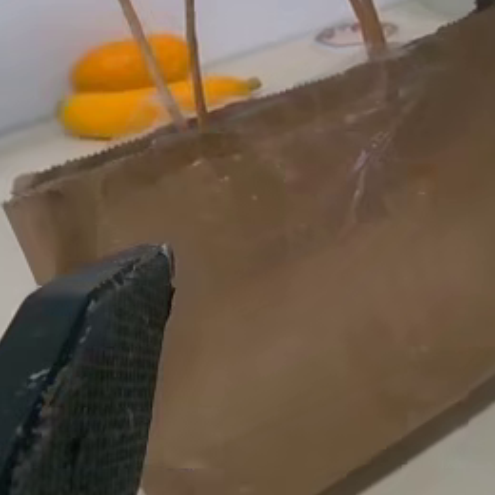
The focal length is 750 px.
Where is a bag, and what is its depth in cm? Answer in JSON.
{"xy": [377, 227], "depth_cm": 26.6}
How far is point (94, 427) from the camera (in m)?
0.074
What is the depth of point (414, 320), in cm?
26.9
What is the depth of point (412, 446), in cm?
27.9
